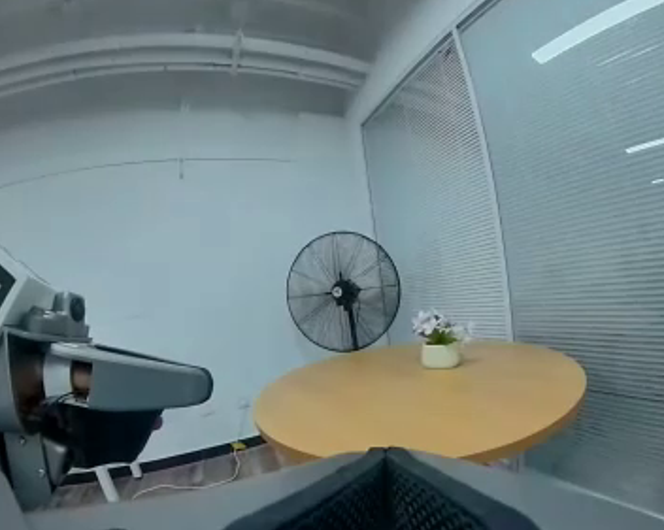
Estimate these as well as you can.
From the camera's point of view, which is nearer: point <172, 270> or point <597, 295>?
point <597, 295>
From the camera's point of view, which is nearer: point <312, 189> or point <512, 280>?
point <512, 280>
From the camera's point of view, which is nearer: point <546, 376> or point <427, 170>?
point <546, 376>
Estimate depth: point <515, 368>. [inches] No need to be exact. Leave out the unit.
26
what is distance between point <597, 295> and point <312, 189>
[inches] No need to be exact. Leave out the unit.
78
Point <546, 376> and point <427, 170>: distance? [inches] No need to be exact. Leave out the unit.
51
